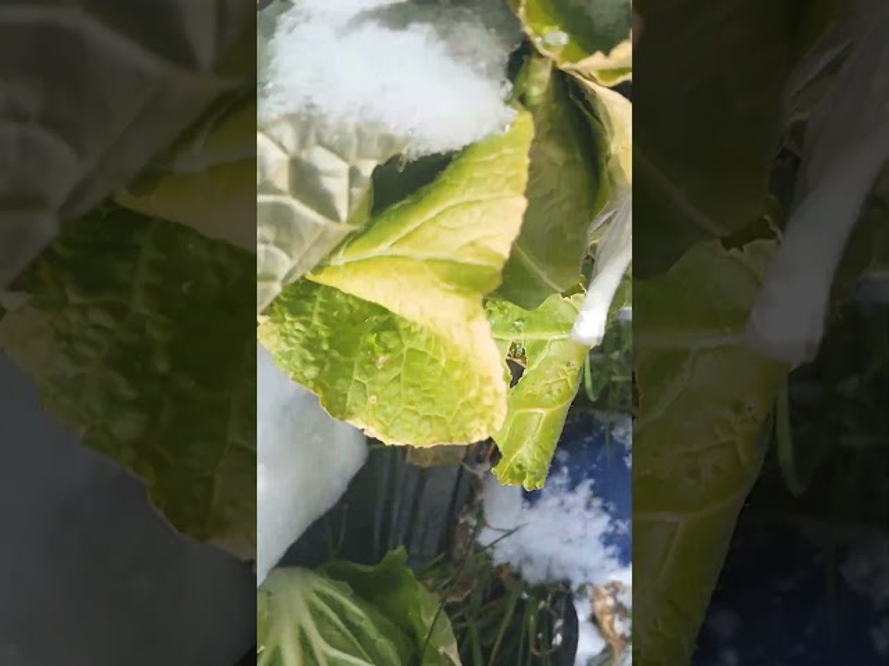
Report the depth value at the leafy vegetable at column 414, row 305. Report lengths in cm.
It's about 79.2 cm away.

